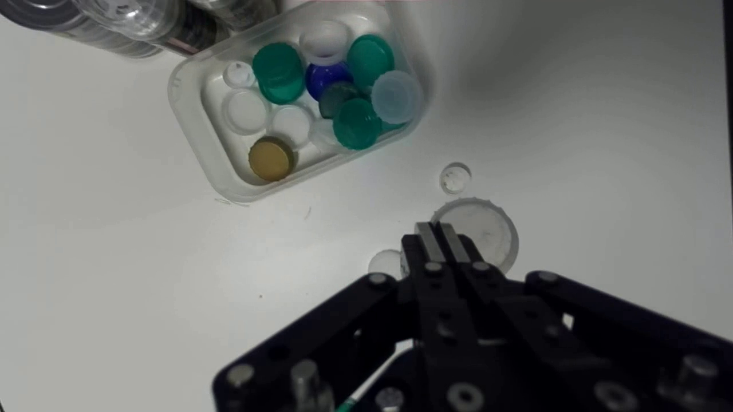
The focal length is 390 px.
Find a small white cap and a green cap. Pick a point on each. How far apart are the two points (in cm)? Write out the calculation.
Small white cap: at (324, 40), depth ≈ 32.7 cm
Green cap: at (357, 123), depth ≈ 31.4 cm
Difference in the image plane ≈ 7.7 cm
Depth difference = 32.7 − 31.4 = 1.3 cm
Total distance = √(difference in the image plane² + depth difference²) = √(7.7² + 1.3²) = 7.8 cm
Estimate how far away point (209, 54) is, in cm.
30.7
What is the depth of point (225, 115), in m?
0.34
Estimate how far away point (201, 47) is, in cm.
30.0
